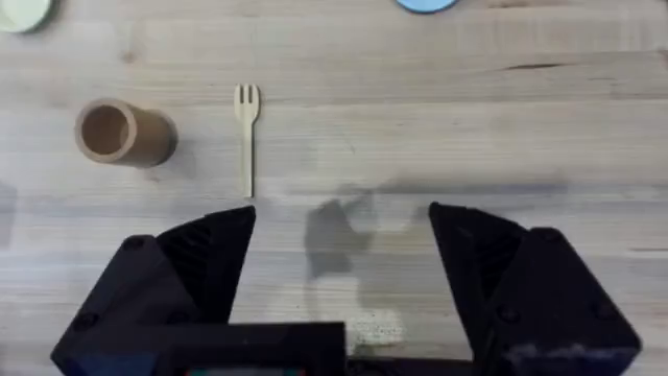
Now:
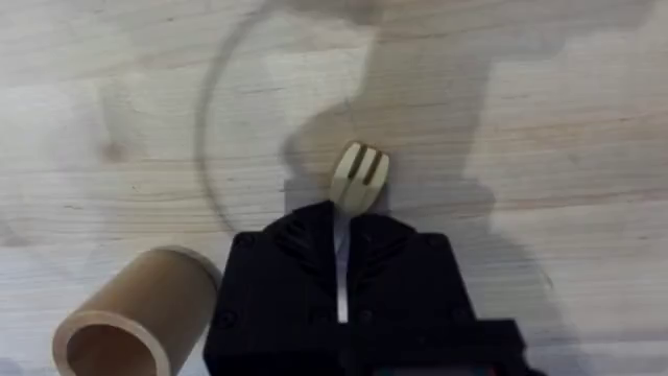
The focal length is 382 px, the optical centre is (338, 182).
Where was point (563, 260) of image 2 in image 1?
[359, 135]
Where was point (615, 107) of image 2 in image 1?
[378, 51]
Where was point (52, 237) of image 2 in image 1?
[80, 104]
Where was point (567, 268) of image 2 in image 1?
[362, 141]
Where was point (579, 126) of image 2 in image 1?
[362, 60]
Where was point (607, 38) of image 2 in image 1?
[371, 20]
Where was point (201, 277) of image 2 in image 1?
[157, 126]
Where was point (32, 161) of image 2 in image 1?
[86, 60]
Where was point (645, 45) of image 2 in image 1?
[388, 24]
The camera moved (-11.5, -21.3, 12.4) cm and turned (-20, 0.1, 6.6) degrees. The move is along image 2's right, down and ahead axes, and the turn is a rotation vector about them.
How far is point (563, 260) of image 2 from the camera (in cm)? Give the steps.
In image 1: (359, 135)
Lens distortion: small
With the camera's turn undone = (359, 135) rotated by (20, -0.1, -6.6) degrees = (346, -15)
Parallax in y = -15 - 260 = -275 px
Pixels from centre = -15 - 182 = -197 px
Depth = (focal length · move down - pixels from centre · move ahead) / parallax = (382 · (-21.3) - (-197) · 12.4) / (-275) = (-8136.6 - (-2442.8)) / (-275) = -5693.8 / (-275) = 20.7 cm
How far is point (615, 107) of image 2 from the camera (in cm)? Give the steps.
In image 1: (378, 51)
Lens distortion: small
With the camera's turn undone = (378, 51) rotated by (20, -0.1, -6.6) degrees = (358, -131)
Parallax in x = 358 - 615 = -257 px
Pixels from centre = 358 - 338 = 20 px
Depth = (focal length · move right - pixels from centre · move ahead) / parallax = (382 · (-11.5) - 20 · 12.4) / (-257) = (-4393 - 248) / (-257) = -4641 / (-257) = 18.1 cm
